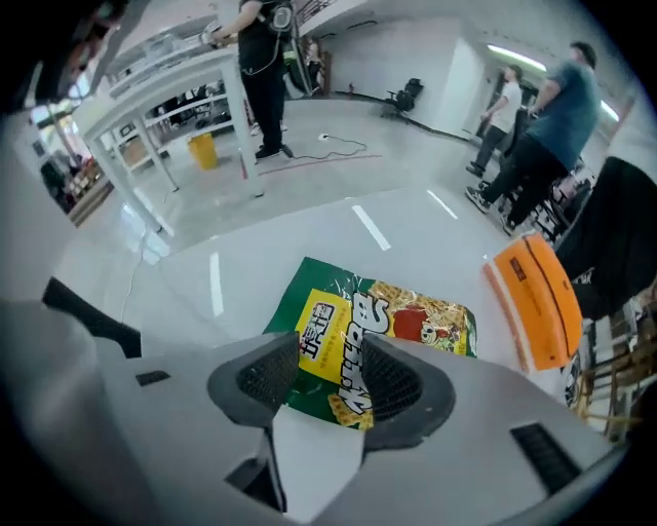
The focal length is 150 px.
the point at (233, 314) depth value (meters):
0.117
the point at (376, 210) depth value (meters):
0.194
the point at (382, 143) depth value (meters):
1.528
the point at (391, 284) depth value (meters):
0.143
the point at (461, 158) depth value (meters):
1.748
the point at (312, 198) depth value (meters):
0.894
